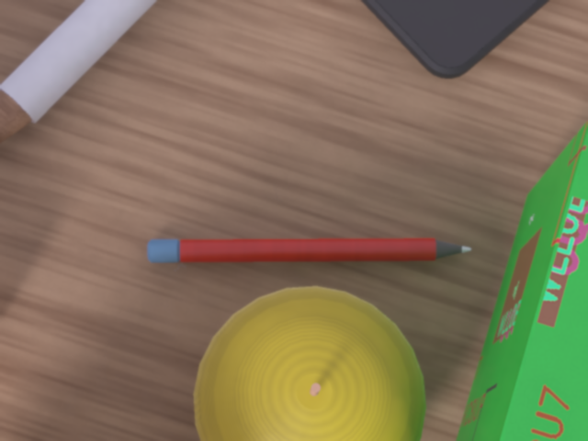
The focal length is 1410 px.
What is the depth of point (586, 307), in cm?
37.6
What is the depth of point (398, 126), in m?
0.484
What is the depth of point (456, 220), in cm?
47.7
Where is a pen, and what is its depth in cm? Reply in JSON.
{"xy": [300, 250], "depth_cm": 46.5}
